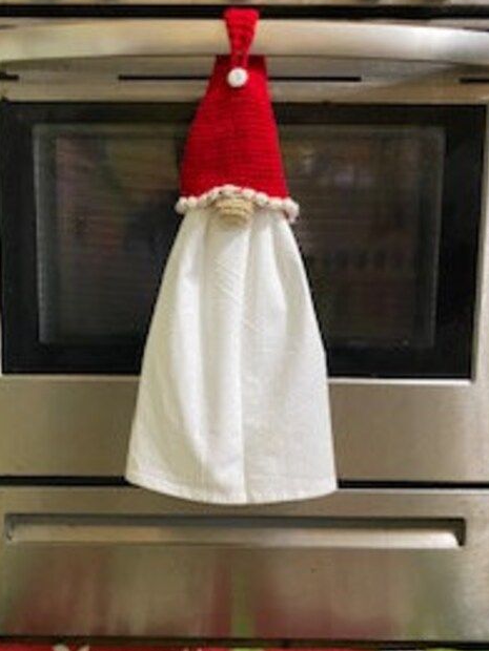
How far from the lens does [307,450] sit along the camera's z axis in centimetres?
73

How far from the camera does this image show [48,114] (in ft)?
2.46

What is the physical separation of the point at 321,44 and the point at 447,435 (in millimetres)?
447

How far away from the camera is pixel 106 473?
81cm

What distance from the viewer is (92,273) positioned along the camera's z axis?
2.56ft

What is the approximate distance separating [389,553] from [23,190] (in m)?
0.59

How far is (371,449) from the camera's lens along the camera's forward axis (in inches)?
31.6

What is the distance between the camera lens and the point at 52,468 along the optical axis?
81cm

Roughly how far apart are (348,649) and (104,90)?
71 centimetres

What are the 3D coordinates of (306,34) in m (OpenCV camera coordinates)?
(0.06, -0.29, 0.69)

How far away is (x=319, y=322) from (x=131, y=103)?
1.04ft

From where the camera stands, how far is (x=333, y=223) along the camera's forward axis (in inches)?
30.6

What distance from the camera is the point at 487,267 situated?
30.3 inches

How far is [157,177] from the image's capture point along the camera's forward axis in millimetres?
768

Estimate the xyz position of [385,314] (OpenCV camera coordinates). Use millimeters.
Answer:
(161, -12, 792)

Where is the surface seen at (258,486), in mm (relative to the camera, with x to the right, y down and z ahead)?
(14, 172, 733)

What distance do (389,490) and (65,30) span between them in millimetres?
612

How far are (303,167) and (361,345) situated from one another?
0.21 metres
